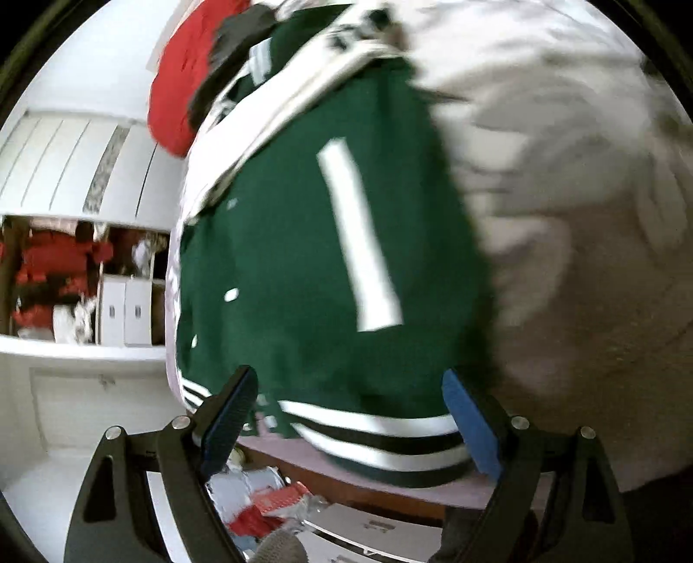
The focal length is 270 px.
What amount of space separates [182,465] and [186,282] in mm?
431

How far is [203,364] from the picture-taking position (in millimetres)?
333

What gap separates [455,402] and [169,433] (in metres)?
0.105

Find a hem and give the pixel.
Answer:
(381, 438)

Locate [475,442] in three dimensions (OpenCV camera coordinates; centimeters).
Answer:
(4.4, 5.3, 7.4)

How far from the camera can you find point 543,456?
0.048 metres

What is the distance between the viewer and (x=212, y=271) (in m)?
0.339

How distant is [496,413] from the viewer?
0.072m

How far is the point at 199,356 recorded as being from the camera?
34.3 cm

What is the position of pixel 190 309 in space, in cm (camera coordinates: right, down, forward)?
(-26.4, 3.0, 39.0)

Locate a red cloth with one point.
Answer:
[182,87]

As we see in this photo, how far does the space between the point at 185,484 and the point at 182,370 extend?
0.439 meters

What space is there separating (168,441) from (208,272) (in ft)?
1.079

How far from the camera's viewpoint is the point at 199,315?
1.138 ft

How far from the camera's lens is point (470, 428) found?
0.080 meters

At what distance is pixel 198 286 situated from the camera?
353 mm

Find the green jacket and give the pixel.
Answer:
(303, 269)
